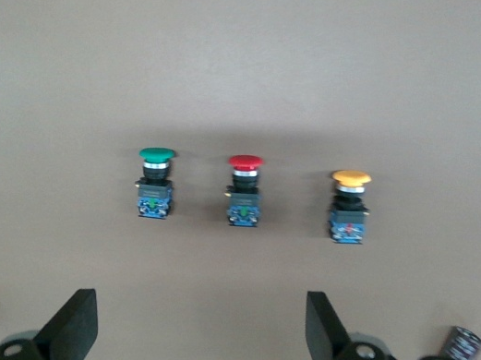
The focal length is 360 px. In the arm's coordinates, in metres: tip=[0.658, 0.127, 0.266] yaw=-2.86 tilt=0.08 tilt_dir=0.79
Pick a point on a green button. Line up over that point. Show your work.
Green button: pixel (156, 183)
Spot straight below the gripper: (231, 190)
Gap right in the image ≈ -0.085 m
Gap up in the image ≈ 0.007 m
Image right, in the arm's axes = (cos(yaw), sin(yaw)) = (cos(-2.86), sin(-2.86)) = (-0.961, -0.278)
Image up, in the arm's axes = (-sin(yaw), cos(yaw)) = (0.278, -0.961)
Move = gap right · image right + gap up · image up = -0.085 · (-0.961, -0.278) + 0.007 · (0.278, -0.961) = (0.084, 0.017) m
Goal = tip + move = (0.658, 0.127) + (0.084, 0.017) = (0.742, 0.144) m
Distance to move = √(0.084² + 0.017²) = 0.086 m
Lined up to begin with (within 0.02 m)? 0.086 ≥ 0.02, so no
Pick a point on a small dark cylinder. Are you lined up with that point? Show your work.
Small dark cylinder: pixel (460, 344)
Spot straight below the gripper: (231, 190)
Gap right in the image ≈ 0.276 m
Gap up in the image ≈ -0.191 m
Image right, in the arm's axes = (cos(yaw), sin(yaw)) = (cos(-2.86), sin(-2.86)) = (-0.961, -0.278)
Image up, in the arm's axes = (-sin(yaw), cos(yaw)) = (0.278, -0.961)
Move = gap right · image right + gap up · image up = 0.276 · (-0.961, -0.278) + (-0.191) · (0.278, -0.961) = (-0.318, 0.107) m
Goal = tip + move = (0.658, 0.127) + (-0.318, 0.107) = (0.340, 0.234) m
Distance to move = √((-0.318)² + 0.107²) = 0.336 m
Lined up (within 0.02 m)? 0.336 ≥ 0.02, so no
